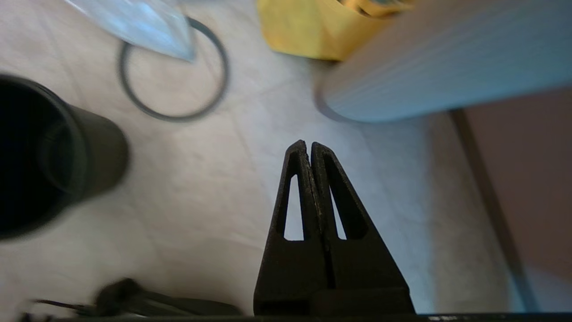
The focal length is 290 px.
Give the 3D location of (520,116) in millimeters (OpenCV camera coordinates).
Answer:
(524, -102, 636)

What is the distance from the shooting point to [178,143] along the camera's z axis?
2.332 ft

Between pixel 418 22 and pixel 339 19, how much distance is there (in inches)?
7.81

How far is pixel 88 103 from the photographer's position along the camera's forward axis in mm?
673

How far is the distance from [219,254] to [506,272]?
2.783ft

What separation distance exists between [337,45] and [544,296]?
2.890 feet

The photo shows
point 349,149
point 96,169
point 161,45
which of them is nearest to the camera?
point 96,169

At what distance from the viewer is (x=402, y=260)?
80.3 centimetres

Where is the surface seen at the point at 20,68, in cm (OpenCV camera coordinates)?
(-61.1, -21.6, 65.6)

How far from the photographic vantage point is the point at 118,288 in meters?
0.624

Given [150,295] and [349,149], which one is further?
[349,149]

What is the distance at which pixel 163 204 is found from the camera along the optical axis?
0.708 meters

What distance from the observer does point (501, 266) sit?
2.808ft

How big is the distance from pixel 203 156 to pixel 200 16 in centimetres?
34.5

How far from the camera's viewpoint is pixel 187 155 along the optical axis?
0.715 metres

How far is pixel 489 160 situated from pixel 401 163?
23.1 centimetres

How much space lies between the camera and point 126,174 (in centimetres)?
68.9

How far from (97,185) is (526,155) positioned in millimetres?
908

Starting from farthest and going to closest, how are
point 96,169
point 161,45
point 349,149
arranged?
point 349,149 > point 161,45 > point 96,169

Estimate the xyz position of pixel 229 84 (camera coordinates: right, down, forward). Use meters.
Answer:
(-0.146, -0.197, 0.726)

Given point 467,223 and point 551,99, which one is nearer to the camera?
point 551,99

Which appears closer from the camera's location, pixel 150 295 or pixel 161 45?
pixel 150 295

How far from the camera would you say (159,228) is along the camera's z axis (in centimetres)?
70.8
